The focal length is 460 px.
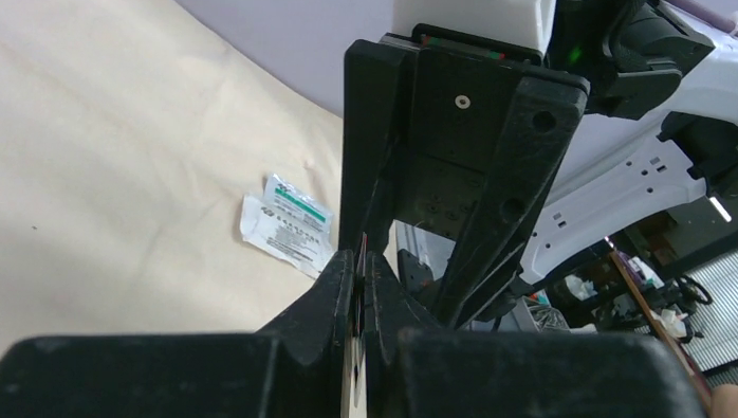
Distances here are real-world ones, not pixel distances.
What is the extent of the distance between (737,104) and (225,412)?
1.382ft

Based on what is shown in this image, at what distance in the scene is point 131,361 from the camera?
0.03 meters

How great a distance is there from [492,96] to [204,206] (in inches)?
12.24

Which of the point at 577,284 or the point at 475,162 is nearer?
the point at 475,162

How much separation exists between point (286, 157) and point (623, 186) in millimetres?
373

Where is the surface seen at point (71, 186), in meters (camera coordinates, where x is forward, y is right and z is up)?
(0.318, -0.210, 0.016)

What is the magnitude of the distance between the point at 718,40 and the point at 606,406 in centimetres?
35.2

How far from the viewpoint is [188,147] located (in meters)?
0.43

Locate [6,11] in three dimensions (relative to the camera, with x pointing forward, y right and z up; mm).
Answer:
(362, -294, 161)

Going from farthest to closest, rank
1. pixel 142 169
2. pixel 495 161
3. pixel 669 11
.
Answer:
1. pixel 142 169
2. pixel 669 11
3. pixel 495 161

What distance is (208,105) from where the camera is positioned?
49.8 cm

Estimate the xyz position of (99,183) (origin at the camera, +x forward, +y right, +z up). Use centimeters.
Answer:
(33.8, -20.2, 1.9)

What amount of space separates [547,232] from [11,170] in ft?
1.54

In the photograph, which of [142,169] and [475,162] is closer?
[475,162]

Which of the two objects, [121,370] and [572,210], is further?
[572,210]

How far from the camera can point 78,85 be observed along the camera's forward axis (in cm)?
37.4

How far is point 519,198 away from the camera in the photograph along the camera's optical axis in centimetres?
16.2

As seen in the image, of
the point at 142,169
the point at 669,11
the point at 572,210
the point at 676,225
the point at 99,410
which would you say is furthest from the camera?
the point at 676,225

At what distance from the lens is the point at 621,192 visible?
1.495 feet

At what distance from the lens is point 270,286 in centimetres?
41.4

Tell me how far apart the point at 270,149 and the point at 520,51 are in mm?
421

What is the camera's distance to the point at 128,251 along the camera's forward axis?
0.33 metres

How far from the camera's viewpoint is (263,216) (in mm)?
450
